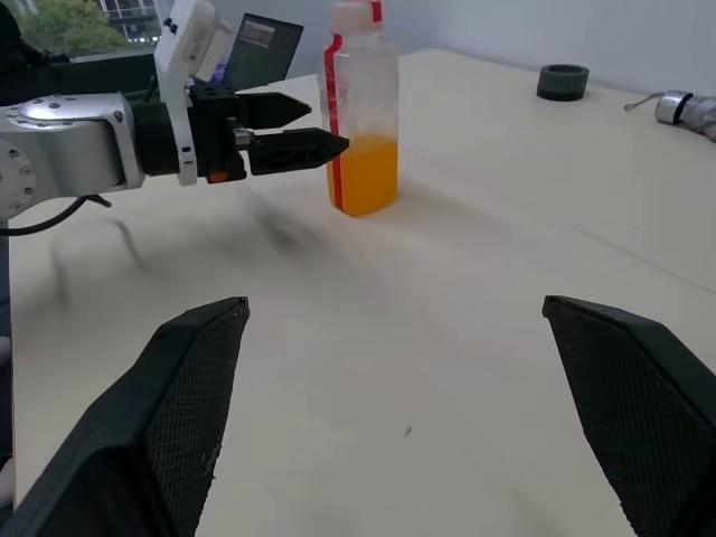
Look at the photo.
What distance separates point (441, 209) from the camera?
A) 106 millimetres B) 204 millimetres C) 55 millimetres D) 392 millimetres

D

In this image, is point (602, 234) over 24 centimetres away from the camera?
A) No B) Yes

B

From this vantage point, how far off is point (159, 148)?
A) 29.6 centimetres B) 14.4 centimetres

A

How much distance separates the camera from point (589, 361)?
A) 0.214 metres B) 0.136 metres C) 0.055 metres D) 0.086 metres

D

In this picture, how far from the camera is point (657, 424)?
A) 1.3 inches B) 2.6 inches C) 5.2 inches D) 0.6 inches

B

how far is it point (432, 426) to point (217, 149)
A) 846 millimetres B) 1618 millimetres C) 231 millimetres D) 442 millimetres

C

